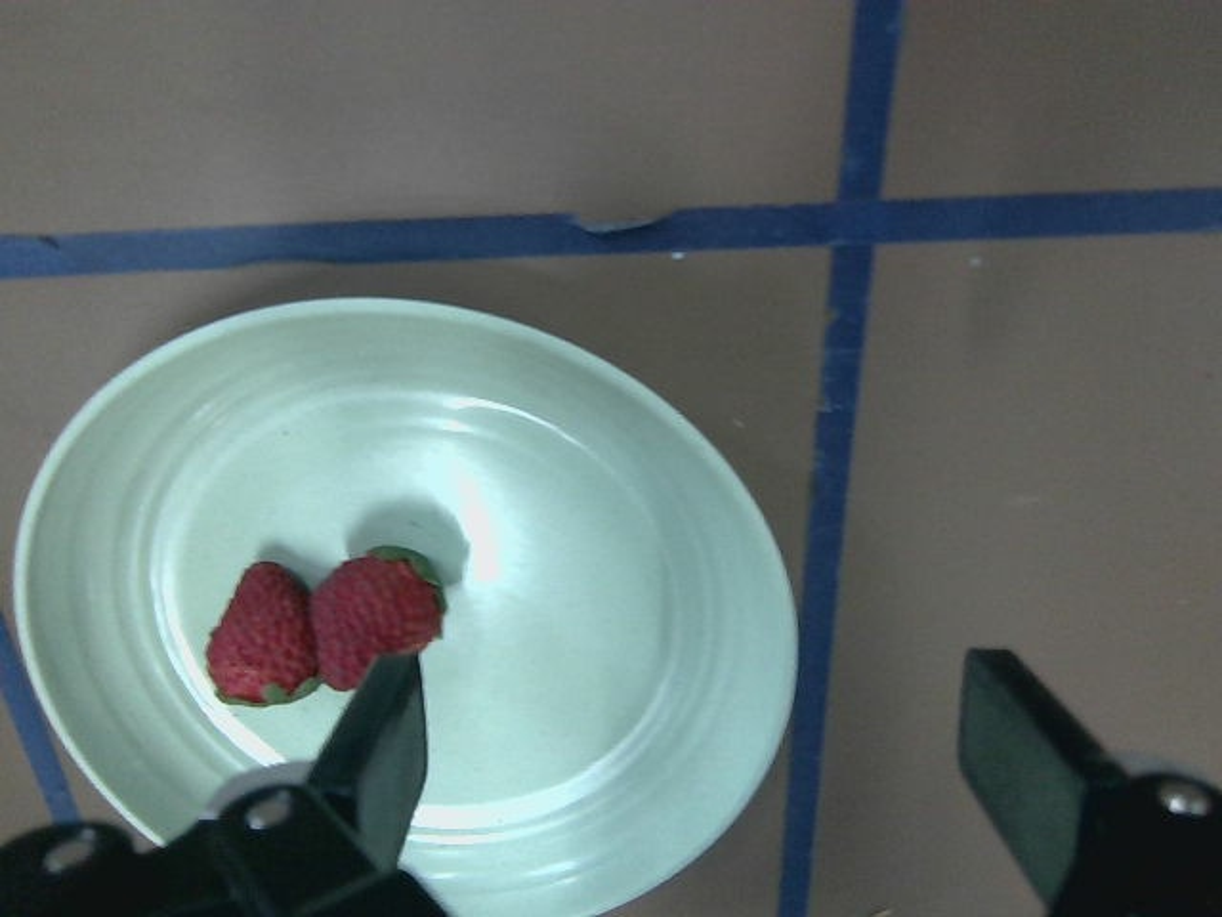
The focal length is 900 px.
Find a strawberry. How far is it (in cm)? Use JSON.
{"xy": [260, 644], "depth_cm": 22.0}
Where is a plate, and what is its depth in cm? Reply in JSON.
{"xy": [608, 673], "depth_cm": 24.8}
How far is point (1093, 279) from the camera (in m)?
0.20
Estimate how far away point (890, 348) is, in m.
0.21
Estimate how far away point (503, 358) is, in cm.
19.9
